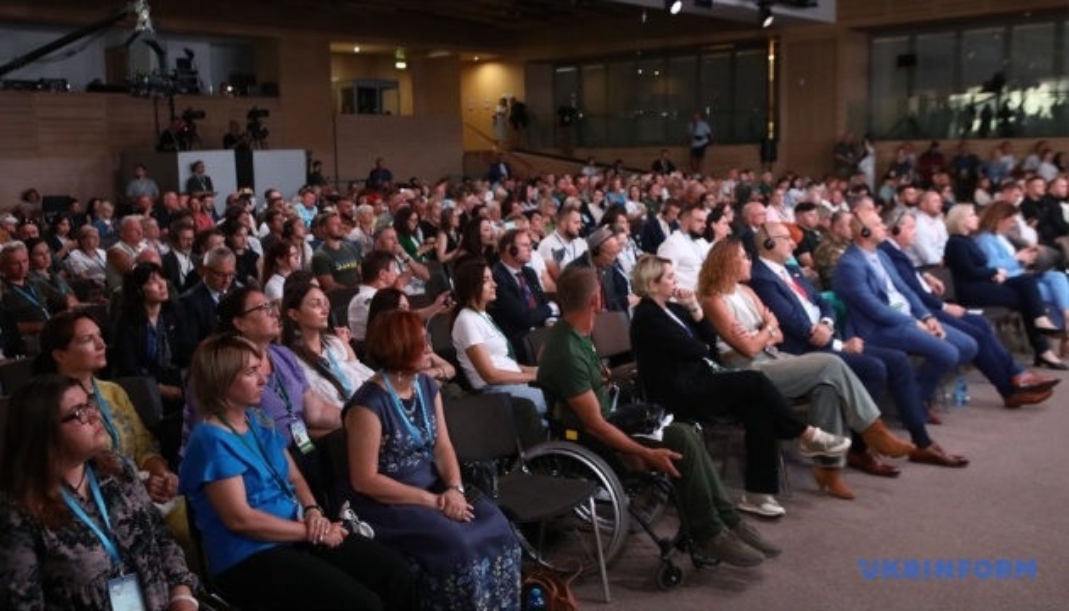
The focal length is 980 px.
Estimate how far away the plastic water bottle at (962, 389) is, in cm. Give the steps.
Opposite edges: (958, 376), (962, 407)
Actual size: about 19.0 cm
Size in the image = sqrt((962 - 958)^2 + (407 - 376)^2) = 31 px
Distance = focal length * actual size / size in the image = 980 * 19.0 / 31 = 600.6 cm
